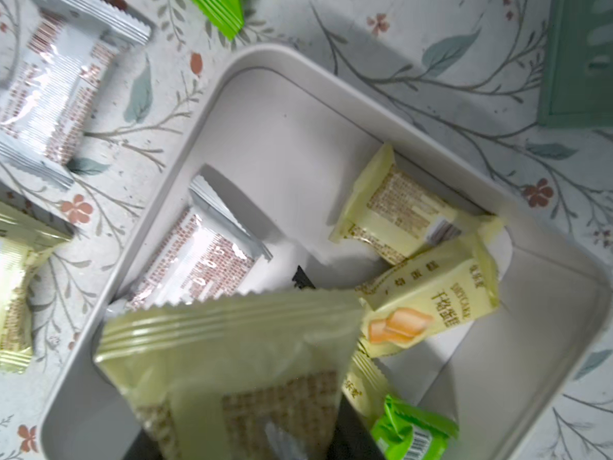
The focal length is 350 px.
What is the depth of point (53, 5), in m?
0.154
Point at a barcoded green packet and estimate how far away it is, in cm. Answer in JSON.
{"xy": [411, 432], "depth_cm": 15.6}
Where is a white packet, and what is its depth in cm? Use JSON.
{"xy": [23, 125], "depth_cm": 16.2}
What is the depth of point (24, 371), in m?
0.196
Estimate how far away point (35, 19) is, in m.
0.151
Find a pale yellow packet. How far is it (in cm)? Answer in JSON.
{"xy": [435, 293], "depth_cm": 16.4}
